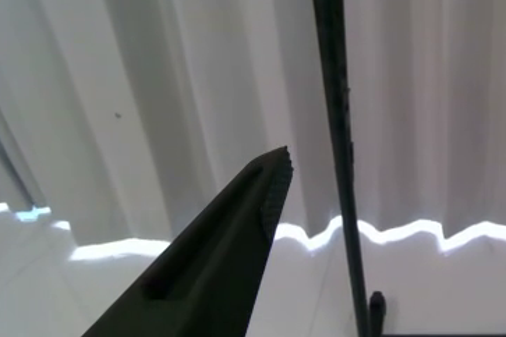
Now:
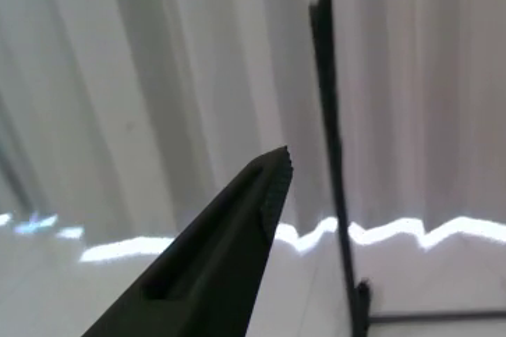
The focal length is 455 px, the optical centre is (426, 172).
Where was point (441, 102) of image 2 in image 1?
[469, 94]
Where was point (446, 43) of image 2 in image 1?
[477, 26]
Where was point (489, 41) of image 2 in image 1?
out of view
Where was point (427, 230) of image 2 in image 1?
[447, 235]
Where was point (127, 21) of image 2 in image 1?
out of view
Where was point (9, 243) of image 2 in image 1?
[8, 230]
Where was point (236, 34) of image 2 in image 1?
[236, 12]
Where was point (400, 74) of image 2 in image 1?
[423, 61]
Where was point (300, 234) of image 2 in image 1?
[309, 234]
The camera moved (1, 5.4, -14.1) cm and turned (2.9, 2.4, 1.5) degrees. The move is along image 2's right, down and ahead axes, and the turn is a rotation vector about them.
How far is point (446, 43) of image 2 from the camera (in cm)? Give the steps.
In image 1: (477, 26)
Lens distortion: small
Without the rotation = (477, 26) rotated by (-2.9, -2.4, -1.5) degrees = (454, 50)
Disparity in x = 454 - 446 = 8 px, too small to triangulate
Depth ~ 111.9 cm
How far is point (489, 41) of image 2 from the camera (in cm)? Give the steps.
In image 1: out of view, so can't triangulate
Depth ~ 112.0 cm
